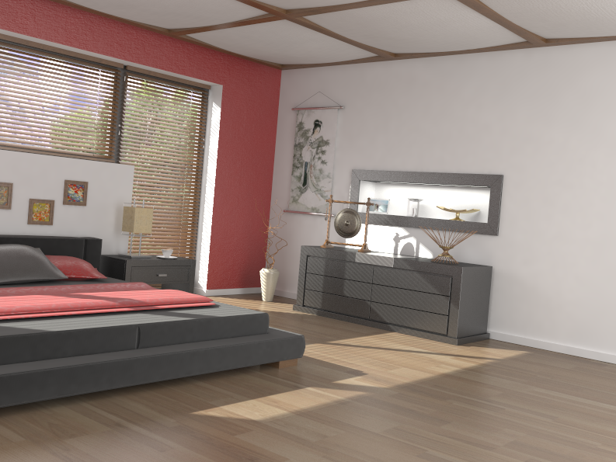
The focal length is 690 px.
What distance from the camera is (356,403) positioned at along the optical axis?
11.4ft

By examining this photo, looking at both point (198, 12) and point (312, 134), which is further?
point (312, 134)

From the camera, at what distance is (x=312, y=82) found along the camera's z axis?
713cm

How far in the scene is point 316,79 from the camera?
7095mm

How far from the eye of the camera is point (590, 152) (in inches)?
204

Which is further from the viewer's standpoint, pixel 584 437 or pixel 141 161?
pixel 141 161

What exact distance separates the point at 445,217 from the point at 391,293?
41.4 inches

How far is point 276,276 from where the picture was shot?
6.83m

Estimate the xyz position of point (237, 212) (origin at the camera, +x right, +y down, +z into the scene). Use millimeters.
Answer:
(-726, -193, 7137)

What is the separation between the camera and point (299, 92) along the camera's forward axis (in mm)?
7251

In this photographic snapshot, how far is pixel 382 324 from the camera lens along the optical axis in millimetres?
5742

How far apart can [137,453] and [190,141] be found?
462 centimetres

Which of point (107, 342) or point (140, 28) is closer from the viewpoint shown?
point (107, 342)

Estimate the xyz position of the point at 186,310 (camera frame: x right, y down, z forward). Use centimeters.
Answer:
(-71, 46, 404)

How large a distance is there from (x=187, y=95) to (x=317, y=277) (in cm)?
220

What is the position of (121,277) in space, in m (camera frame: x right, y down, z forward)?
(-1.50, 0.37, 5.62)

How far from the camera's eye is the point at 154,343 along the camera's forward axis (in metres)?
3.57

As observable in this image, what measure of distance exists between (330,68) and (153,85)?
1.76m

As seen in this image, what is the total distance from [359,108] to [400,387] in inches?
139

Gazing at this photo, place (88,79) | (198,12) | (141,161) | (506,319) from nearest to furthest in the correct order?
(198,12) < (506,319) < (88,79) < (141,161)

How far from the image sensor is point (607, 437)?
3.21m

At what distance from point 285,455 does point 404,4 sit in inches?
122

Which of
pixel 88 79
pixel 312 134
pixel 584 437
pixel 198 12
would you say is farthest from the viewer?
pixel 312 134
